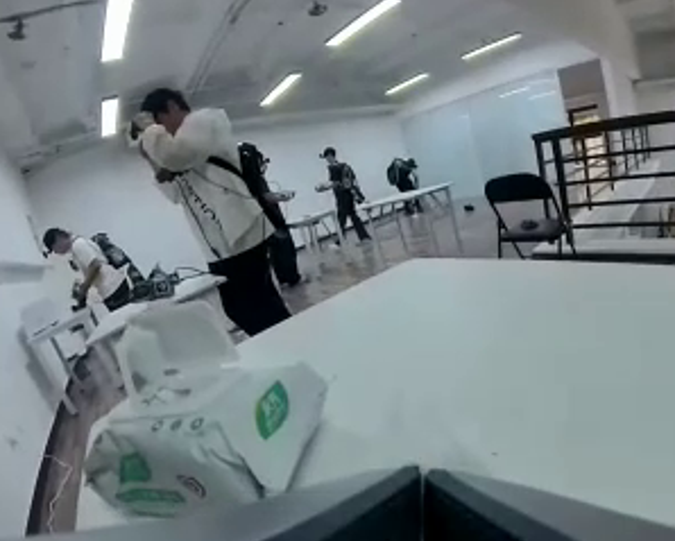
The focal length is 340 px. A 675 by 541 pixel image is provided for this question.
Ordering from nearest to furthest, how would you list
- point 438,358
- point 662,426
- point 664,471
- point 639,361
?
1. point 664,471
2. point 662,426
3. point 639,361
4. point 438,358

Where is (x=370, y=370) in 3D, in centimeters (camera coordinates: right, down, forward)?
(2.9, 9.4, 31.3)

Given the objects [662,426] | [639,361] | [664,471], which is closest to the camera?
[664,471]

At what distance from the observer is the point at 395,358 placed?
317 millimetres

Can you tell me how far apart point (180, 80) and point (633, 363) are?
592.6 cm

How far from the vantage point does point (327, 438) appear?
0.237 metres

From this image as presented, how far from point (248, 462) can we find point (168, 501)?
83 mm

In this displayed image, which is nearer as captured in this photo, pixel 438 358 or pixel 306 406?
pixel 306 406

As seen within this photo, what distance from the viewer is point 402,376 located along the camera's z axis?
0.928 feet

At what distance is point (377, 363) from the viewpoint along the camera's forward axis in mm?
321

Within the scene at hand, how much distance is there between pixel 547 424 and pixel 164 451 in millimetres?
229

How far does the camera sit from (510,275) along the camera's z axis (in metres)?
0.422

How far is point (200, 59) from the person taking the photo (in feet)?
14.413

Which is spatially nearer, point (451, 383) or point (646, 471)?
point (646, 471)

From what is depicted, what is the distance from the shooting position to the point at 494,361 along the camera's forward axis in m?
0.256

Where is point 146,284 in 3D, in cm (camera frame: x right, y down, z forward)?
(-77.8, 4.3, 136.8)

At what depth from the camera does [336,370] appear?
33.2cm

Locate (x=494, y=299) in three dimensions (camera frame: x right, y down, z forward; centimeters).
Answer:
(18.0, 3.2, 36.4)

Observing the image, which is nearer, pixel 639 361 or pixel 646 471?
pixel 646 471

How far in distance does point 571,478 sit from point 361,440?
0.460 ft

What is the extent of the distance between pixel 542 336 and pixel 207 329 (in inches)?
10.67

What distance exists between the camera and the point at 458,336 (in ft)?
1.039

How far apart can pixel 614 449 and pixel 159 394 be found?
294 millimetres
